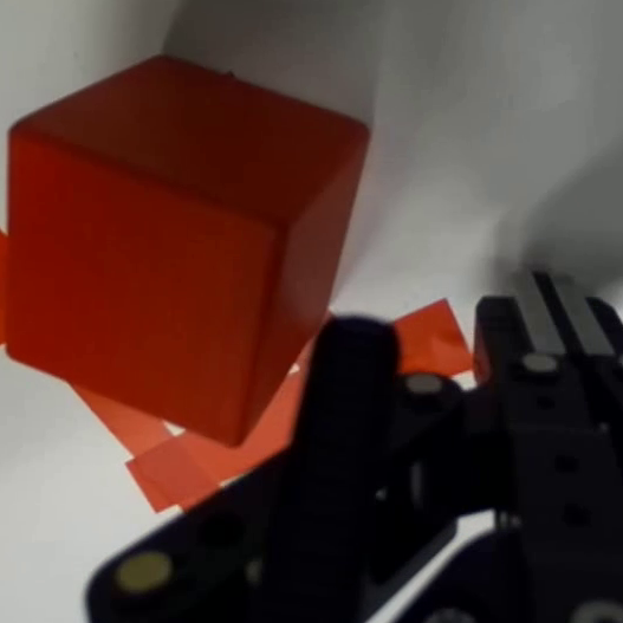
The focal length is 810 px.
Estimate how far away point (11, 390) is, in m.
0.234
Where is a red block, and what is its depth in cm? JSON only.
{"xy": [182, 185], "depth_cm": 12.7}
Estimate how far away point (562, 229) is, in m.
0.166
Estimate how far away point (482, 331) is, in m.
0.145
